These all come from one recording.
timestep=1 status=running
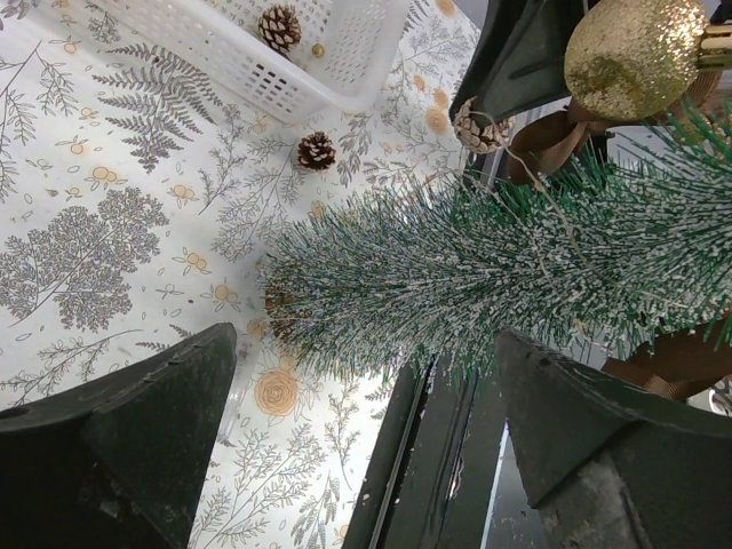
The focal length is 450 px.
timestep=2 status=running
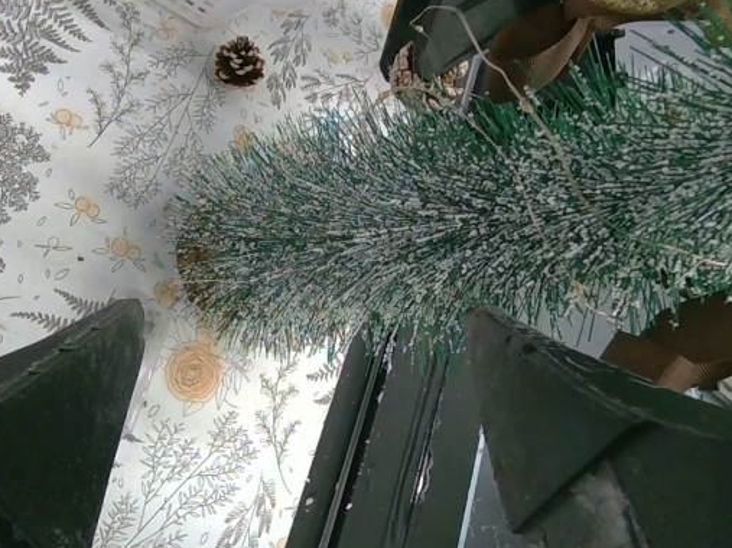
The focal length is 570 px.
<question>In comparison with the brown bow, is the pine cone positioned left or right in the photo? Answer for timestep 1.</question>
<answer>left</answer>
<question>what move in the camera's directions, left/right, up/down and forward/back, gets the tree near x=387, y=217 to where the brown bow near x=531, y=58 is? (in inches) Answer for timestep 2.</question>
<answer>2.1 inches to the right, 2.3 inches up and 0.0 inches back</answer>
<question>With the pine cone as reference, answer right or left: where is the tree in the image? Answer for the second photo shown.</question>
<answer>right</answer>
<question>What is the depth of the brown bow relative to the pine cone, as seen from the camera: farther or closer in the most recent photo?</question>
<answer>closer</answer>
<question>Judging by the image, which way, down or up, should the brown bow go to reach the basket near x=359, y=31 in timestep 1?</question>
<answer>up</answer>
